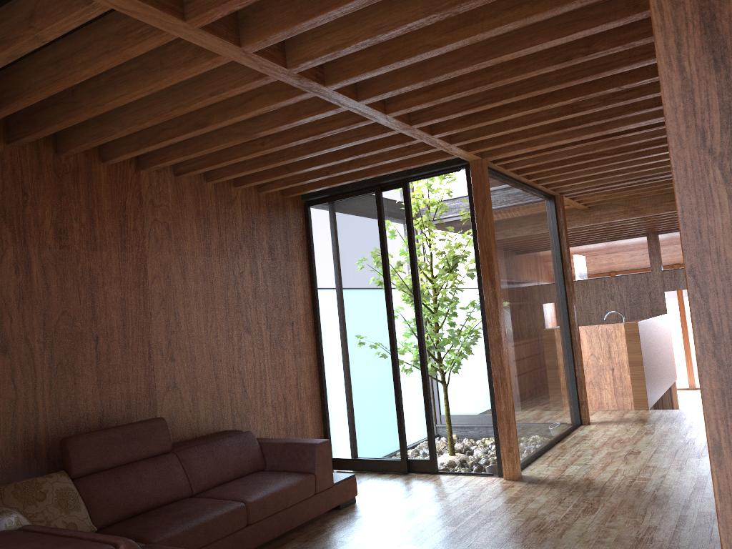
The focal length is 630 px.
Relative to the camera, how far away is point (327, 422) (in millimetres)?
5307

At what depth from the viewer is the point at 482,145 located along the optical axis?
14.2 ft

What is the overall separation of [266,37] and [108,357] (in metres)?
2.19

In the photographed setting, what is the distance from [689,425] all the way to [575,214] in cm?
281

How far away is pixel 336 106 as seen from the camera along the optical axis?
3253mm

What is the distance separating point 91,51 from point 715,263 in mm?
2618

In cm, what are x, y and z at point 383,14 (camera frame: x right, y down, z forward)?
(3, -102, 246)

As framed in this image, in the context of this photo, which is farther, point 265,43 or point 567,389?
point 567,389

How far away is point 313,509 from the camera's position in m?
3.85

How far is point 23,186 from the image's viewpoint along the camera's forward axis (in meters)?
3.37

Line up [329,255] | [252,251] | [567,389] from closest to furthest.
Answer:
[252,251]
[329,255]
[567,389]

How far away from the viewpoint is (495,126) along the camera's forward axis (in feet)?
13.1

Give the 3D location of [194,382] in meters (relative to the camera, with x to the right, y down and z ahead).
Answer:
(-1.20, 0.69, 4.20)

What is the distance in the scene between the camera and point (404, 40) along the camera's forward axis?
273cm

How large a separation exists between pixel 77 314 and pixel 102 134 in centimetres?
101

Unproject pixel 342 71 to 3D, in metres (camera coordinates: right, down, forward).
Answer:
(-0.16, -0.94, 2.90)

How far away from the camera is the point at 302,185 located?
513 cm

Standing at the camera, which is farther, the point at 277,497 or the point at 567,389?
the point at 567,389

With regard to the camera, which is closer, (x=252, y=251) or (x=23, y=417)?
(x=23, y=417)

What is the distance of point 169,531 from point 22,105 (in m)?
2.05

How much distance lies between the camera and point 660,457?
4.69 m

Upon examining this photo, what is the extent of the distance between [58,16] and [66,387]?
206cm

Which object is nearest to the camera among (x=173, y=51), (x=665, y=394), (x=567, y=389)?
(x=173, y=51)
